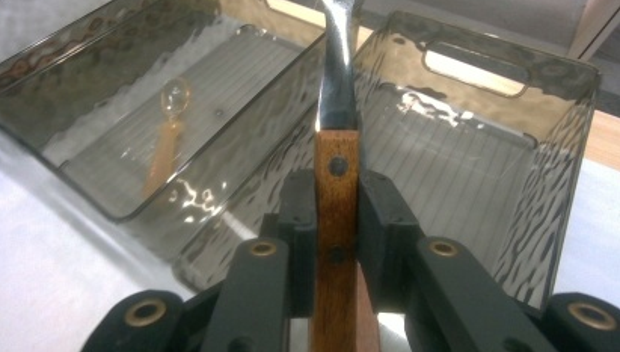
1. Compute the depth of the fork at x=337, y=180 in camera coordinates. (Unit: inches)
3.3 inches
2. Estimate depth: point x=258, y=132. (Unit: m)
0.238 meters
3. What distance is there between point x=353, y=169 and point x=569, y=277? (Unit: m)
0.231 meters
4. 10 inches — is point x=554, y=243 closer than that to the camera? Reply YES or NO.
YES
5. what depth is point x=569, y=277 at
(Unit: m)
0.226 meters
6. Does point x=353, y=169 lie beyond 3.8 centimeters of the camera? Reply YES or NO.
YES
